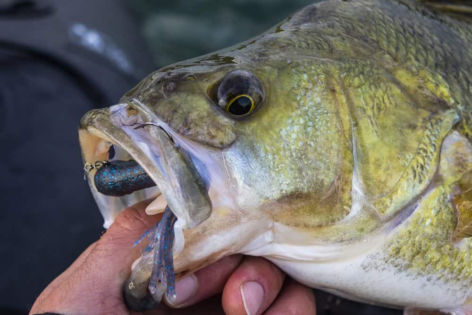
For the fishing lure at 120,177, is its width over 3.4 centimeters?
No.
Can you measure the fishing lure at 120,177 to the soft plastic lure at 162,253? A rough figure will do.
Approximately 4 centimeters.
